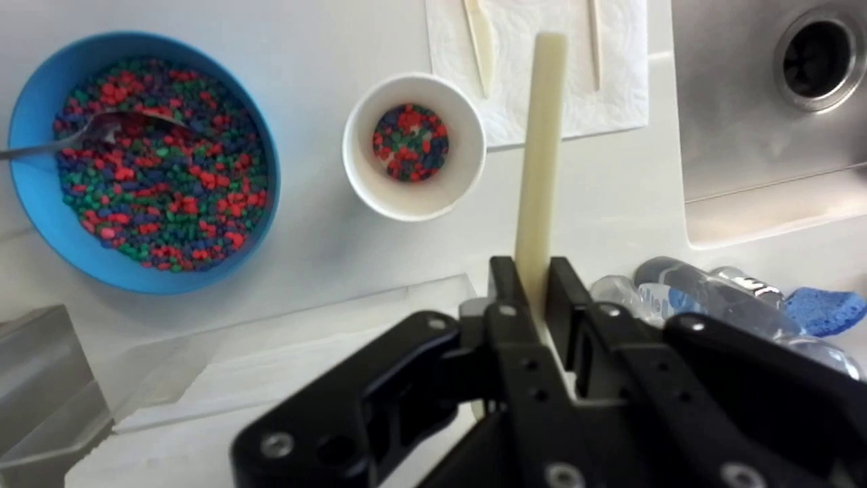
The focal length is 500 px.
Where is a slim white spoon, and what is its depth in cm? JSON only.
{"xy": [542, 149], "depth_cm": 14.9}
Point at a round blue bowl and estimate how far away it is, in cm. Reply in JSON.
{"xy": [47, 204], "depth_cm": 34.9}
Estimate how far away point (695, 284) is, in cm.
38.7
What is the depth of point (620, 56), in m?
0.413
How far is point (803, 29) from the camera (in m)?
0.598
